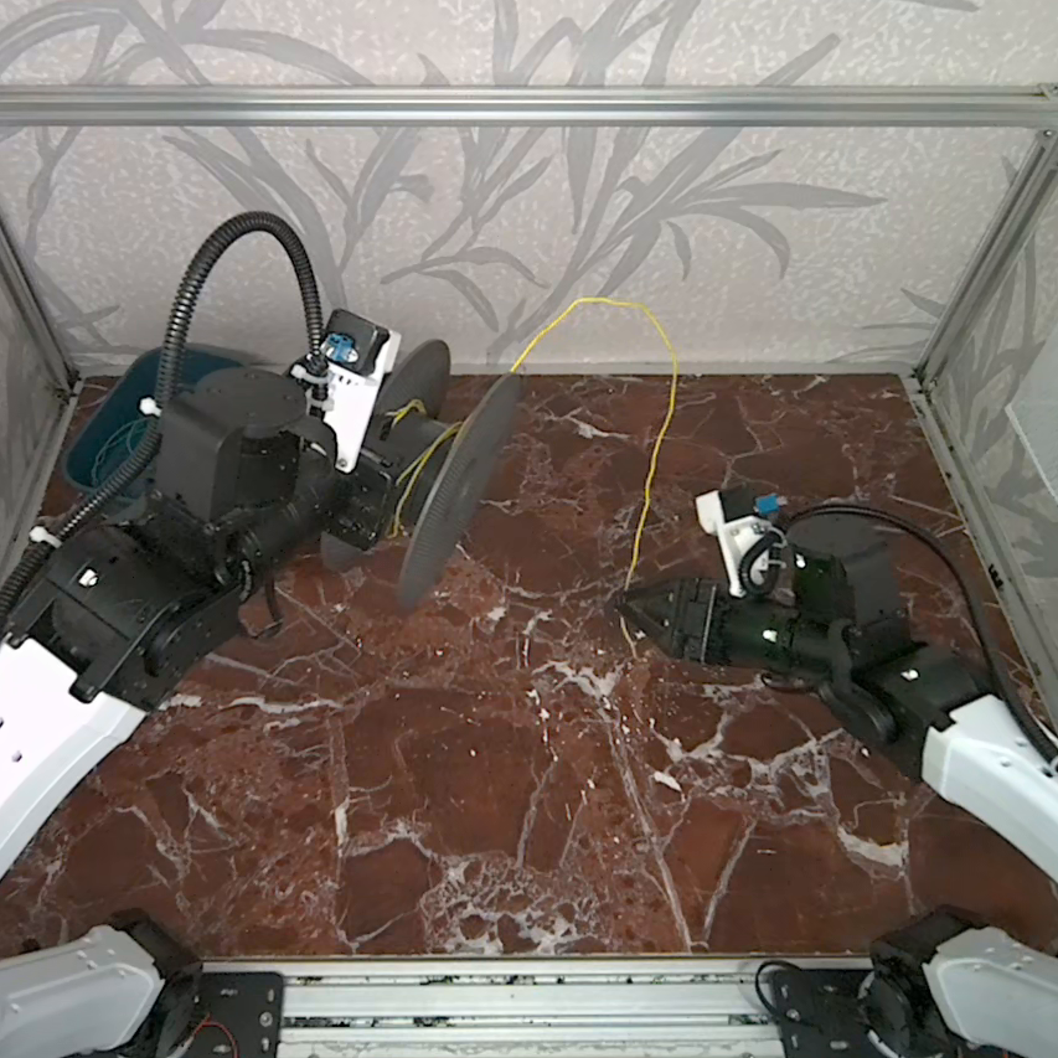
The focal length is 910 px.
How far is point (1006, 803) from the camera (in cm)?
52.7
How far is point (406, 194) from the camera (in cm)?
107.5
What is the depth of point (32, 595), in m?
0.440
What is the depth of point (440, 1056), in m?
0.741
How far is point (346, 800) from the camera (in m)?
0.875
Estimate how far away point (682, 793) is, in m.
0.881
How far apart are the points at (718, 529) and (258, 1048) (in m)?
0.560
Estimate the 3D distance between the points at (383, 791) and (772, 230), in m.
0.791
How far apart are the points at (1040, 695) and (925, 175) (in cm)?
58.7
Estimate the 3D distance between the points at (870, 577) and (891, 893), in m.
0.395
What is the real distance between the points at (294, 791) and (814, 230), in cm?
88.0
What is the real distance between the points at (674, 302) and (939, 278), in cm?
33.6
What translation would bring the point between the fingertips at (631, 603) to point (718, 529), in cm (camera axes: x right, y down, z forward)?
6.0, -7.0, -5.6
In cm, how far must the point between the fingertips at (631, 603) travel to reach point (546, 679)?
19.9
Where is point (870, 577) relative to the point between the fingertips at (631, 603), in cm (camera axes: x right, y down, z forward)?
12.3, -4.9, -19.0
